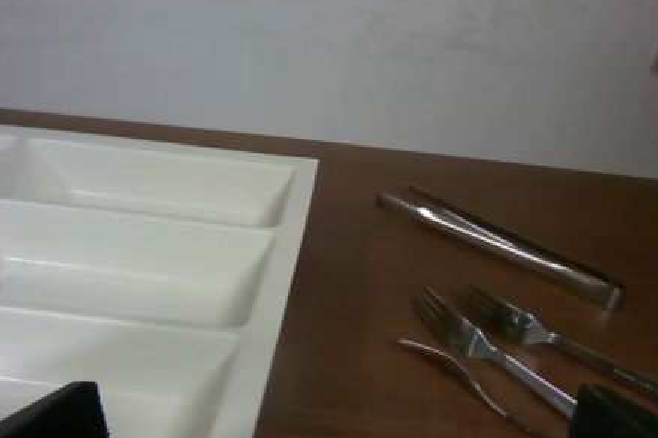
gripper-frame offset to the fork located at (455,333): 8.3 cm right, 13.4 cm down, 20.4 cm forward.
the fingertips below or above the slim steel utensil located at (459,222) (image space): Below.
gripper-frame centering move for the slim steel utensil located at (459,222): 11.6 cm right, 11.4 cm down.
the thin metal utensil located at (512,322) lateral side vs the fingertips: Right.
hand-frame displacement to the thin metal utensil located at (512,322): 12.5 cm right, 13.2 cm down, 21.4 cm forward.
